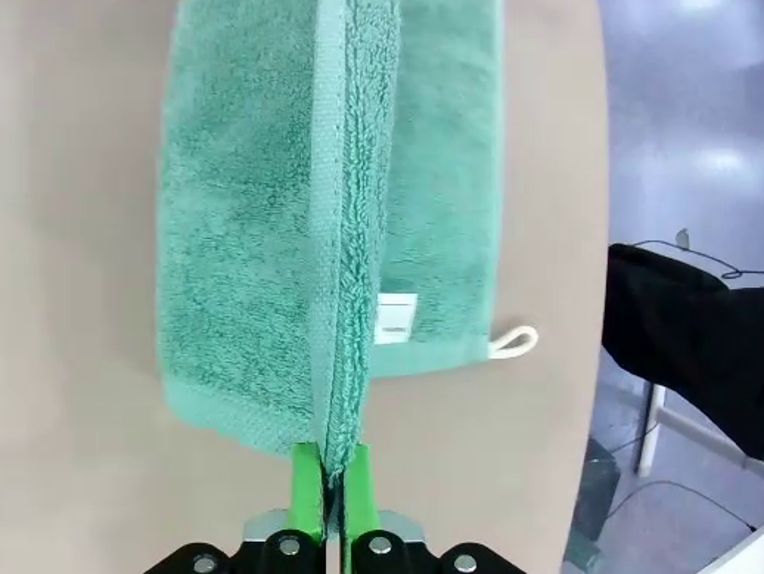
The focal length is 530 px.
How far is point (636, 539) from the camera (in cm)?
182.7
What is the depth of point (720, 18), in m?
1.318
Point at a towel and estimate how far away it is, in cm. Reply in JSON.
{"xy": [326, 204], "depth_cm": 12.7}
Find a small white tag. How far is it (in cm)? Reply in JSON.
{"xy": [396, 316], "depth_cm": 27.9}
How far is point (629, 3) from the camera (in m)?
1.207
